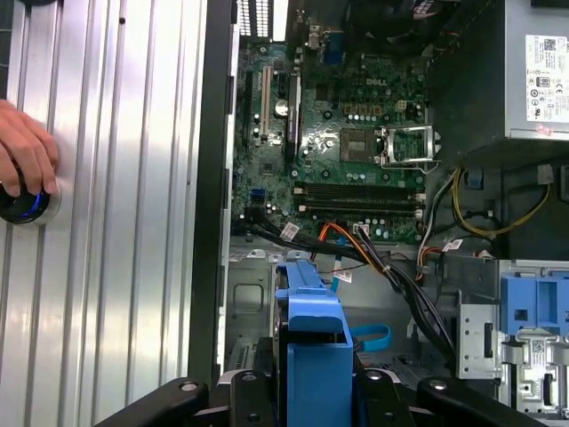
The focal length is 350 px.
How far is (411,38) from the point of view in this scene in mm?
371

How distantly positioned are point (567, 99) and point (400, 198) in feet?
0.60

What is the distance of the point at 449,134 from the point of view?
398 mm

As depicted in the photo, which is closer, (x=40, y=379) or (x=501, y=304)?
(x=501, y=304)

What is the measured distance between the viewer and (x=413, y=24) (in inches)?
13.75

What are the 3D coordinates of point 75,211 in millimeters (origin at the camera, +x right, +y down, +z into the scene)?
(-261, -8, 441)

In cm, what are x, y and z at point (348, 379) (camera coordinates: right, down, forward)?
(2.1, 5.3, 11.4)

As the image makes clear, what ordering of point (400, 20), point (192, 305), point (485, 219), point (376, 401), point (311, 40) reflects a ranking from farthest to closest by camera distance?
point (485, 219) > point (311, 40) > point (400, 20) > point (192, 305) > point (376, 401)

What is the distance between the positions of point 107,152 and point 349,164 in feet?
1.01

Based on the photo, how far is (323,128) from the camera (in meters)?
0.44

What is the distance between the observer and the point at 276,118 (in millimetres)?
437

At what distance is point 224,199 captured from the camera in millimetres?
278

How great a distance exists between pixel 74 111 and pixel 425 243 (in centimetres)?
47.1

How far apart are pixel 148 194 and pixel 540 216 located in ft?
1.50

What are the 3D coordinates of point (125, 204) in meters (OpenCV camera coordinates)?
(-0.198, -0.017, 0.444)

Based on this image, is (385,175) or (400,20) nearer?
(400,20)

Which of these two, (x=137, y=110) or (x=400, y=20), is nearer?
(x=400, y=20)

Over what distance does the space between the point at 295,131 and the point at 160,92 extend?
205 mm

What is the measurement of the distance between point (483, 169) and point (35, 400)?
2.025ft

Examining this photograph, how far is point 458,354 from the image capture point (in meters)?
0.29

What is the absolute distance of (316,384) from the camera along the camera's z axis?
0.11 meters

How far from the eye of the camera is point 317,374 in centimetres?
11.4

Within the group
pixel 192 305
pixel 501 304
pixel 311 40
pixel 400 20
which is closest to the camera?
pixel 192 305
